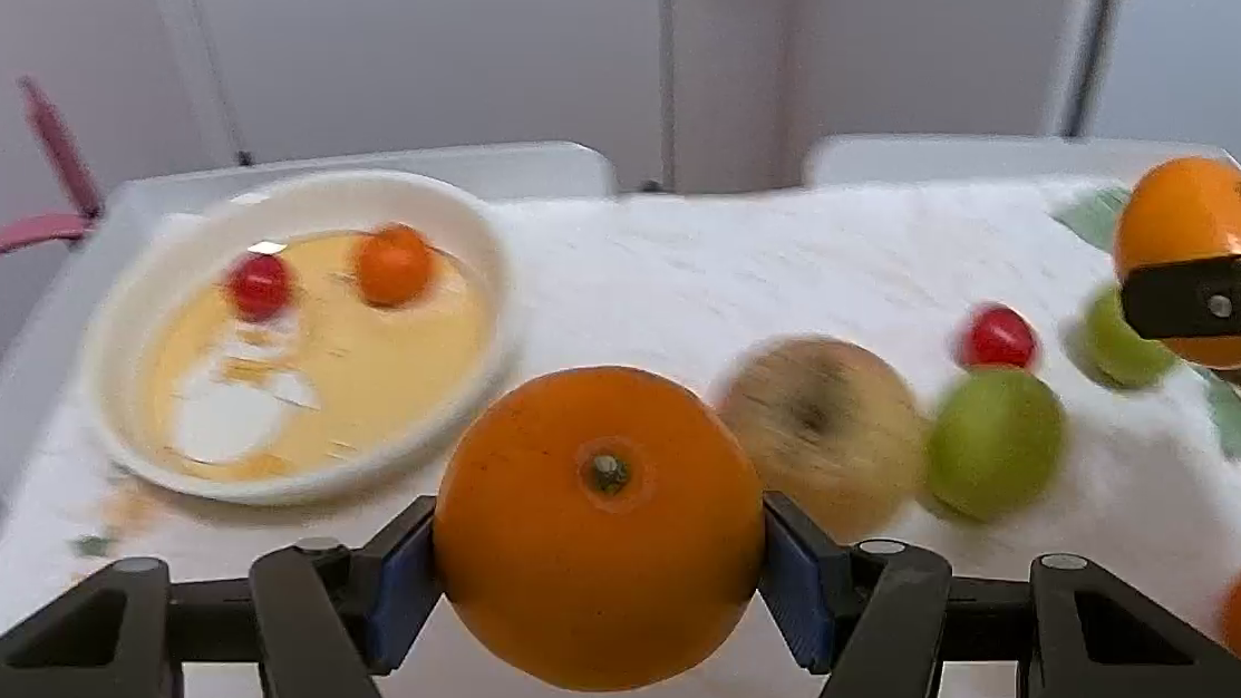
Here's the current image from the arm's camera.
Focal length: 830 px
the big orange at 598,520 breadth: 5.1 cm.
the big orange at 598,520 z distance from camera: 11.8 cm.
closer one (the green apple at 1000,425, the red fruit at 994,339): The green apple.
